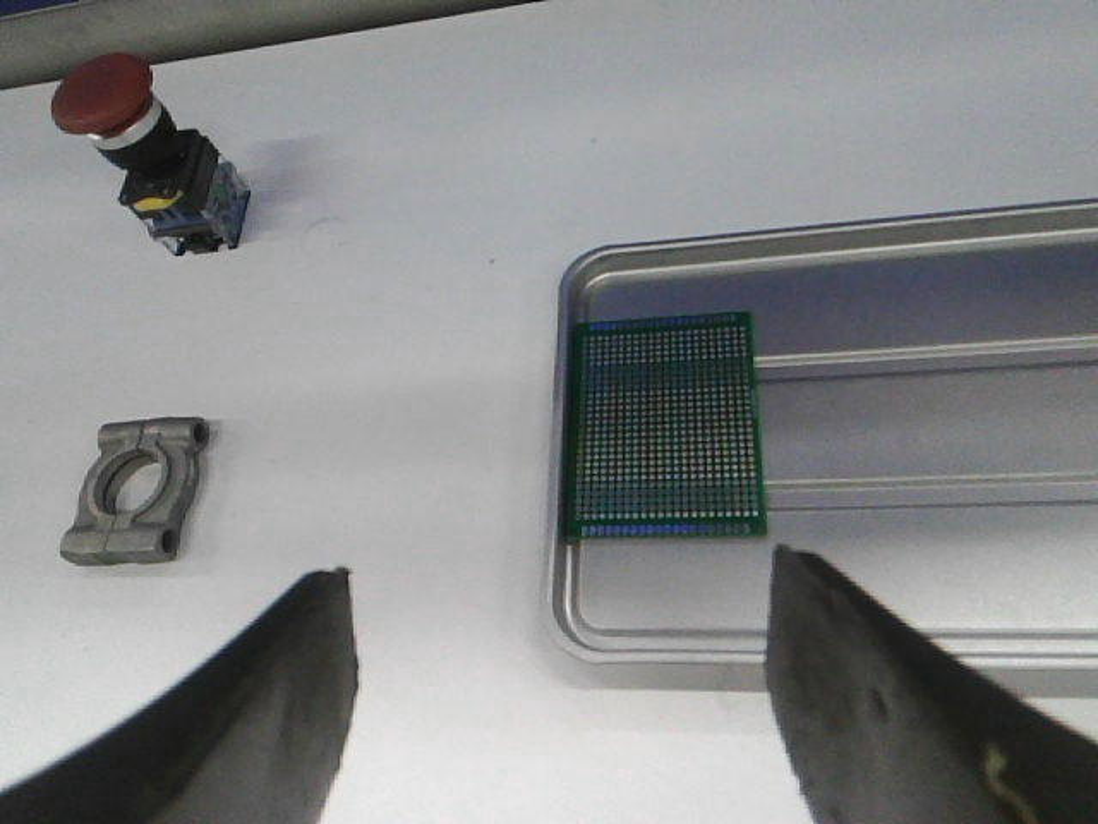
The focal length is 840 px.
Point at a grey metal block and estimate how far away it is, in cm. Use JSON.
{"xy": [138, 491], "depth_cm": 30.4}
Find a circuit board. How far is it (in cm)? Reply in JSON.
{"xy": [668, 430], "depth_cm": 27.1}
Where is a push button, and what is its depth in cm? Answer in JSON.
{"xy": [144, 145], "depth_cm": 31.5}
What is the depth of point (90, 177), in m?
0.404
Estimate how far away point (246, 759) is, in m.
0.080
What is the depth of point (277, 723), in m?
0.088
